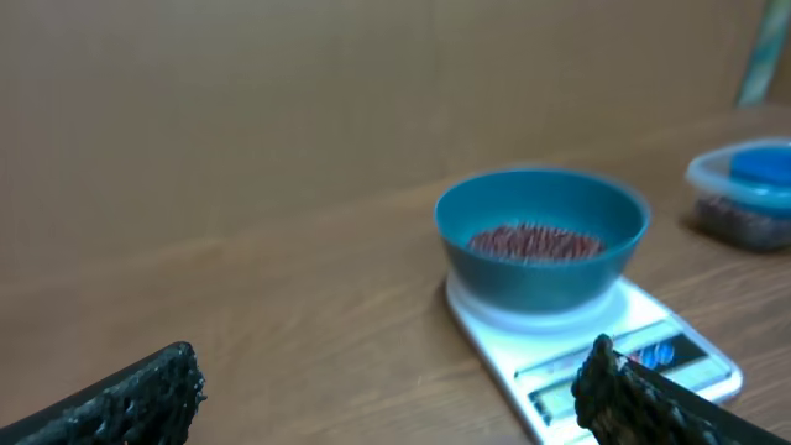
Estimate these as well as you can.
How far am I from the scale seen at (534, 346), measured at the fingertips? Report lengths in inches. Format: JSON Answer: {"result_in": 9.6}
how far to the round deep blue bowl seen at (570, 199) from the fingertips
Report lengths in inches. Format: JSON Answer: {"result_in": 13.7}
